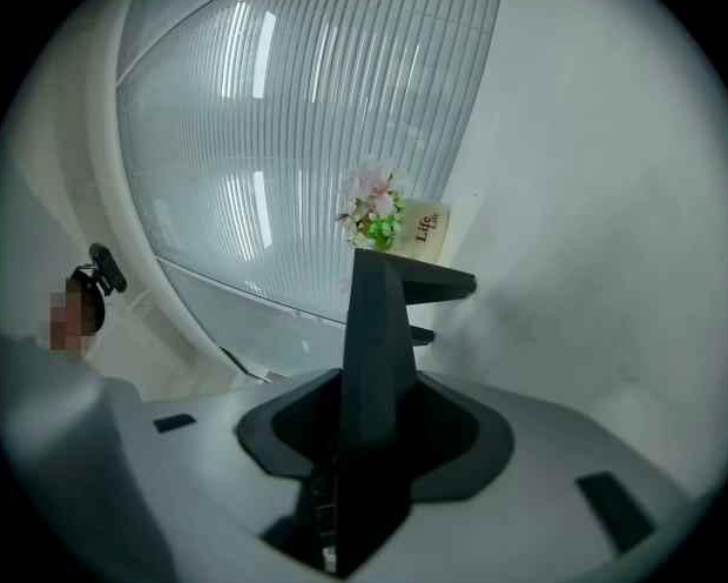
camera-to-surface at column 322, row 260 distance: 53.9 centimetres
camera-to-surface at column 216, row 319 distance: 104.0 centimetres
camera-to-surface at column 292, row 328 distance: 83.4 centimetres
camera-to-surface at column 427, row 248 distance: 25.2 centimetres
